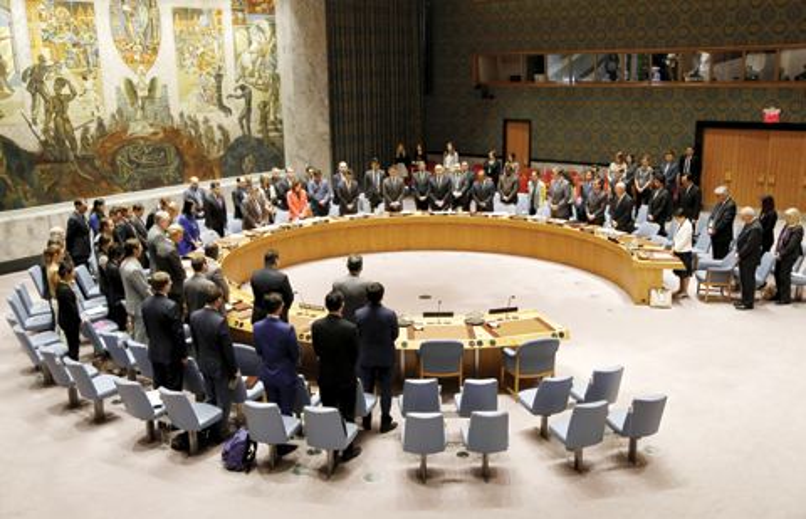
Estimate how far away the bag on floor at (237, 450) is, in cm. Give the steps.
Endpoints: (240, 427), (240, 471)
Actual size ≈ 35.4 cm
Apparent size = 471 − 427 = 44 px
Focal length ≈ 710 px
Depth = focal length × actual size / apparent size = 710 × 35.4 / 44 = 571.2 cm
